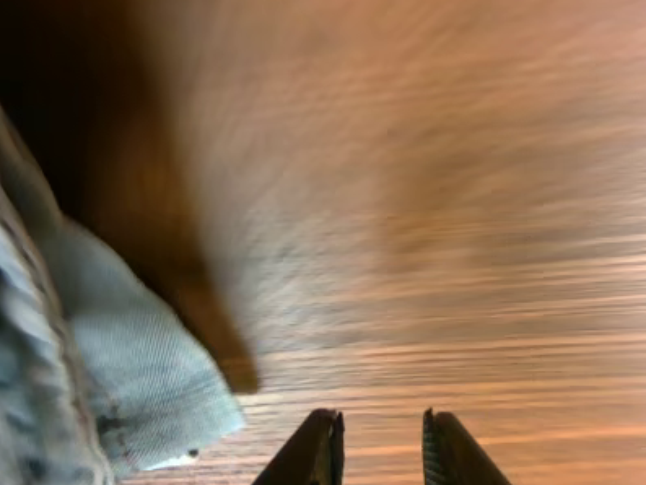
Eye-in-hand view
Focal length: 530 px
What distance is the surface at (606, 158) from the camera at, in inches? 3.5 inches
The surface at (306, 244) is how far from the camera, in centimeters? 10.9 centimeters
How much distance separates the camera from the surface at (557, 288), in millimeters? 104 millimeters
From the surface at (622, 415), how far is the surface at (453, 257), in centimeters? 6.0 centimeters
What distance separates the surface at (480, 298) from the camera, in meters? 0.108 meters
